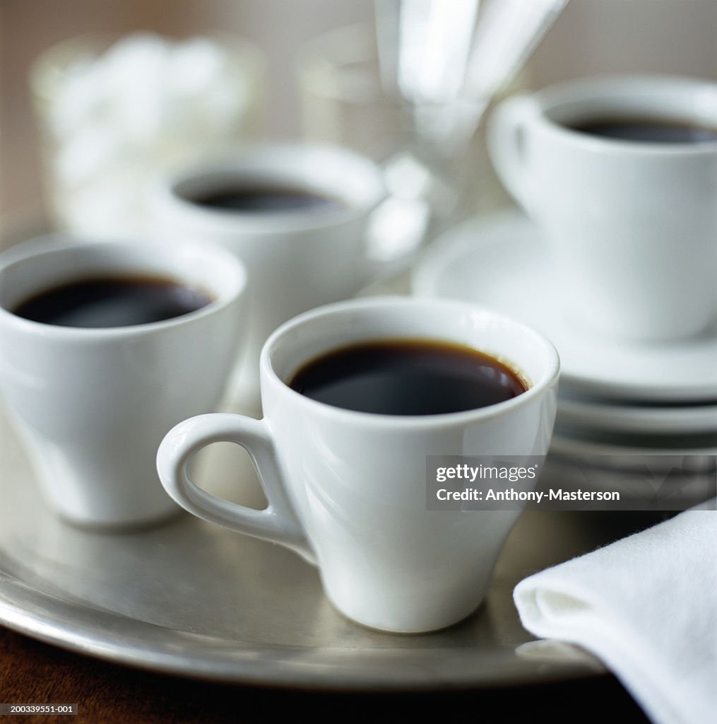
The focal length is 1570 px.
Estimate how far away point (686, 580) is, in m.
0.321
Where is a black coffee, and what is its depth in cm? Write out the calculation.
Position in the image: (408, 379)
Opposite edges: (293, 376), (525, 383)
Apparent size = √((525 − 293)² + (383 − 376)²) = 232 px
Real size ≈ 5.2 cm
Distance from the camera = focal length × real size / apparent size = 1570 × 5.2 / 232 = 35.2 cm
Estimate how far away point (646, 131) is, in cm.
44.3
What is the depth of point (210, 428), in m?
0.335
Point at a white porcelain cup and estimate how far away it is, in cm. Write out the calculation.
Position in the image: (374, 465)
Opposite edges: (203, 517), (554, 401)
Apparent size = √((554 − 203)² + (517 − 401)²) = 370 px
Real size ≈ 7.9 cm
Distance from the camera = focal length × real size / apparent size = 1570 × 7.9 / 370 = 33.5 cm
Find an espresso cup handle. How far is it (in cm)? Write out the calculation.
Position in the image: (222, 508)
Opposite edges: (174, 427), (313, 556)
Apparent size = √((313 − 174)² + (556 − 427)²) = 190 px
Real size ≈ 4.1 cm
Distance from the camera = focal length × real size / apparent size = 1570 × 4.1 / 190 = 33.9 cm
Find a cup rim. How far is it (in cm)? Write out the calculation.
Position in the image: (407, 419)
Opposite edges: (260, 360), (559, 369)
Apparent size = √((559 − 260)² + (369 − 360)²) = 299 px
Real size ≈ 6.4 cm
Distance from the camera = focal length × real size / apparent size = 1570 × 6.4 / 299 = 33.6 cm
